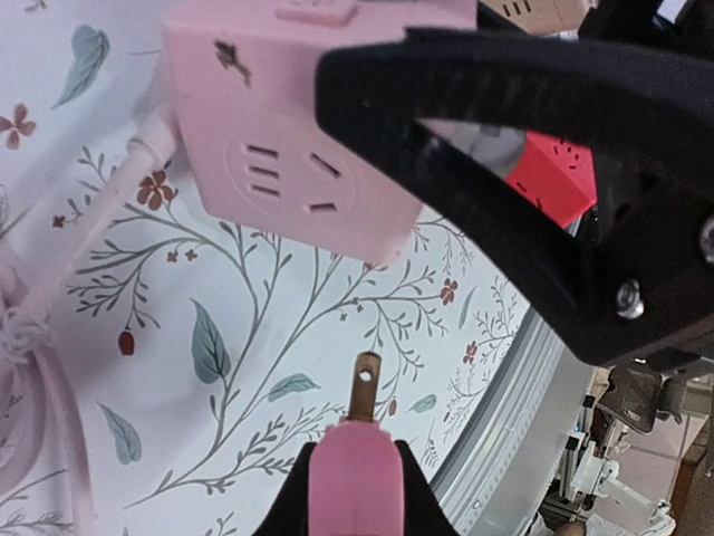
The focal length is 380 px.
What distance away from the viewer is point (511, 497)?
43.3 cm

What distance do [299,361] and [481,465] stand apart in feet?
0.876

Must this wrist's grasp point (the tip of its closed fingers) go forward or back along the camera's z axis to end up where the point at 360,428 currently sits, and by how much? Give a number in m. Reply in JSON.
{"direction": "back", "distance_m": 0.025}

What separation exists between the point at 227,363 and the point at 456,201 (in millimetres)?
107

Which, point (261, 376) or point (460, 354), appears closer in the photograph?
point (261, 376)

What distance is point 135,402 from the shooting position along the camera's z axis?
10.8 centimetres

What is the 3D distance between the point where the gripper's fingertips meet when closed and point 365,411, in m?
0.019

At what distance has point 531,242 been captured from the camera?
6.2 cm

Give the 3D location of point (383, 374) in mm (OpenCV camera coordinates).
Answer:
(16, 59, 194)

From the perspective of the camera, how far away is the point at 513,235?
0.061 m

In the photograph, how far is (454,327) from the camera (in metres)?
0.240

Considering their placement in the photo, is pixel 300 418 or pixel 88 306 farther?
pixel 300 418

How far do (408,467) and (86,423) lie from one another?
10.2 cm

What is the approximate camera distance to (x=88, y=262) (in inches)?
3.75

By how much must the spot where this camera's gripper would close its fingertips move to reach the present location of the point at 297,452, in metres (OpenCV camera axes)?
(-0.026, 0.035, 0.067)

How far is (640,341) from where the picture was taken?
5.4 centimetres

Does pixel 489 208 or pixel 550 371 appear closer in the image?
pixel 489 208

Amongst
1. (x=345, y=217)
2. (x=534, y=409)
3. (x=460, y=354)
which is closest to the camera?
(x=345, y=217)

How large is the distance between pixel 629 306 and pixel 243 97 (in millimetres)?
78

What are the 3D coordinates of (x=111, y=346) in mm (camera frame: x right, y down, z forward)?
(-77, 27, 102)

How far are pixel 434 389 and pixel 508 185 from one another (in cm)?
19.7

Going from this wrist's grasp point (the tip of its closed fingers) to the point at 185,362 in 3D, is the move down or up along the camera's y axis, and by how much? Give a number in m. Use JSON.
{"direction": "up", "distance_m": 0.018}

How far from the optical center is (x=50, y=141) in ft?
0.269

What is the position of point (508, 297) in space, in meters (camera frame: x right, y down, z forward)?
(0.128, 0.029, 0.298)

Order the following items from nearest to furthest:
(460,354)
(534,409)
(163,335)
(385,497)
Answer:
(385,497)
(163,335)
(460,354)
(534,409)

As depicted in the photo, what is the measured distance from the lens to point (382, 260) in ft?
0.328

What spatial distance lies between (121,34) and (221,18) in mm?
70
